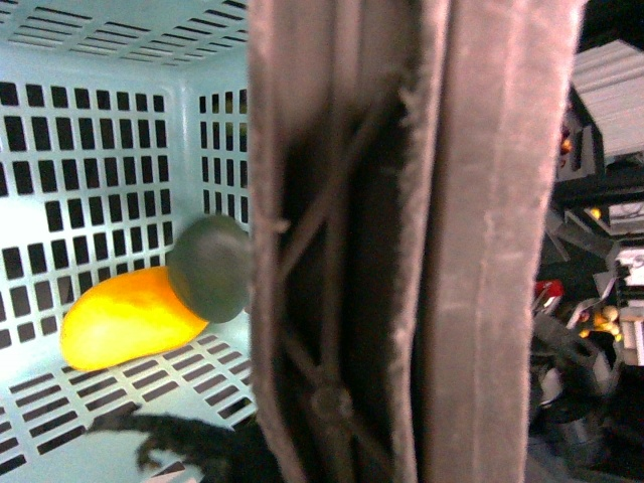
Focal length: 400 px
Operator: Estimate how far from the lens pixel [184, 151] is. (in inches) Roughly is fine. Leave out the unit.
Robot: 13
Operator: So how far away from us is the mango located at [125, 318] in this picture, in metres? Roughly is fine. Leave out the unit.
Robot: 0.28
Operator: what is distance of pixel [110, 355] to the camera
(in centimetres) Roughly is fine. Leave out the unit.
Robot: 28
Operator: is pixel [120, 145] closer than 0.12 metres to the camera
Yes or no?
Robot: No.
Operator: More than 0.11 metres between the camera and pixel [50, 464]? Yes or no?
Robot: Yes.
